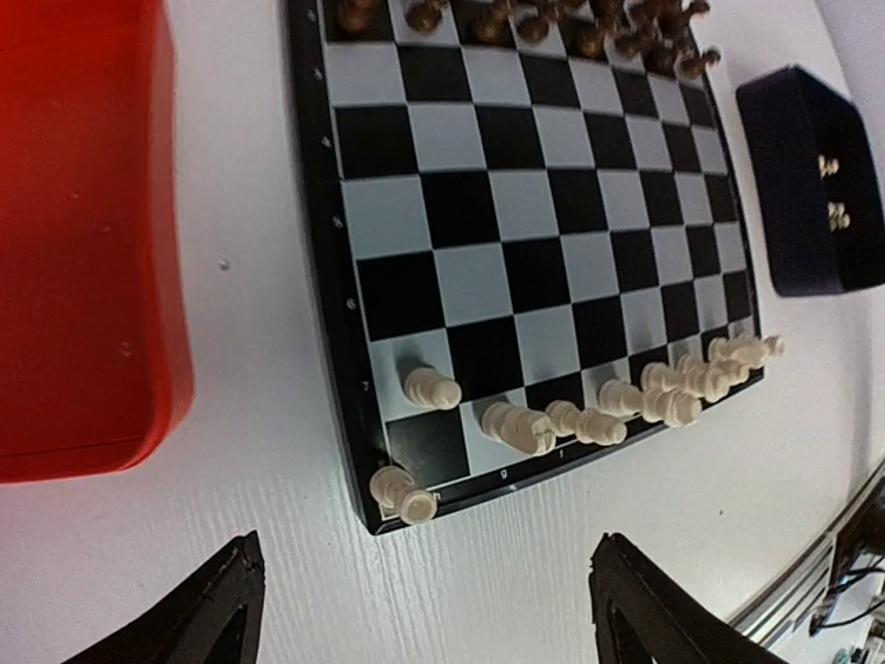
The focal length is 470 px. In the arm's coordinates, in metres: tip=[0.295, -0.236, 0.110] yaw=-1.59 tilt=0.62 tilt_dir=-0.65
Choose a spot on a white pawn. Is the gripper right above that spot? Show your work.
White pawn: at (394, 490)
Going straight down, the gripper lands at: (332, 461)
Offset right in the picture ≈ 0.017 m
Offset up in the picture ≈ -0.005 m
Picture right, in the arm's axes = (cos(yaw), sin(yaw)) = (cos(-1.59), sin(-1.59)) = (-0.019, -1.000)
Picture up, in the arm's axes = (-sin(yaw), cos(yaw)) = (1.000, -0.019)
Move = offset right × picture right + offset up × picture up = 0.017 × (-0.019, -1.000) + (-0.005) × (1.000, -0.019) = (-0.005, -0.017) m
Goal = tip + move = (0.295, -0.236) + (-0.005, -0.017) = (0.290, -0.253) m
Length of the move = √((-0.005)² + (-0.017)²) = 0.018 m
Lined up (within 0.02 m)? 0.018 < 0.02, so yes
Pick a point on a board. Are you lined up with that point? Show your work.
Board: at (527, 217)
Going straight down, the gripper lands at: (332, 461)
Offset right in the picture ≈ 0.081 m
Offset up in the picture ≈ 0.106 m
Picture right, in the arm's axes = (cos(yaw), sin(yaw)) = (cos(-1.59), sin(-1.59)) = (-0.019, -1.000)
Picture up, in the arm's axes = (-sin(yaw), cos(yaw)) = (1.000, -0.019)
Move = offset right × picture right + offset up × picture up = 0.081 × (-0.019, -1.000) + 0.106 × (1.000, -0.019) = (0.104, -0.083) m
Goal = tip + move = (0.295, -0.236) + (0.104, -0.083) = (0.399, -0.319) m
Length of the move = √(0.104² + (-0.083)²) = 0.133 m
Lined up (within 0.02 m)? 0.133 ≥ 0.02, so no
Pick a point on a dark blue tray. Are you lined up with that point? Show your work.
Dark blue tray: at (797, 121)
Going straight down, the gripper lands at: (332, 461)
Offset right in the picture ≈ 0.309 m
Offset up in the picture ≈ 0.212 m
Picture right, in the arm's axes = (cos(yaw), sin(yaw)) = (cos(-1.59), sin(-1.59)) = (-0.019, -1.000)
Picture up, in the arm's axes = (-sin(yaw), cos(yaw)) = (1.000, -0.019)
Move = offset right × picture right + offset up × picture up = 0.309 × (-0.019, -1.000) + 0.212 × (1.000, -0.019) = (0.206, -0.313) m
Goal = tip + move = (0.295, -0.236) + (0.206, -0.313) = (0.501, -0.549) m
Length of the move = √(0.206² + (-0.313)²) = 0.375 m
Lined up (within 0.02 m)? 0.375 ≥ 0.02, so no
